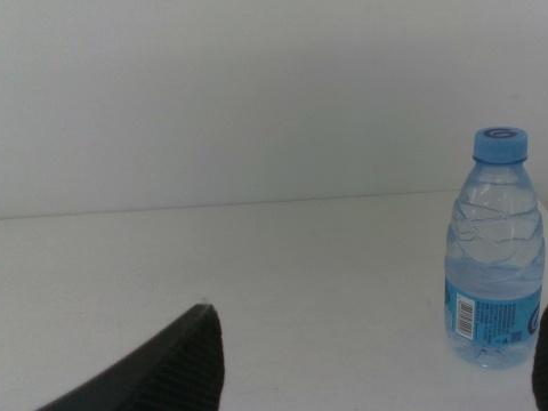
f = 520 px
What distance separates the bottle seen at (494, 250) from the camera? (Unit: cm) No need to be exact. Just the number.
33
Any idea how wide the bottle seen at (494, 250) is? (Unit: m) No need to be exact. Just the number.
0.06
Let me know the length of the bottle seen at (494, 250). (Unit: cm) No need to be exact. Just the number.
17
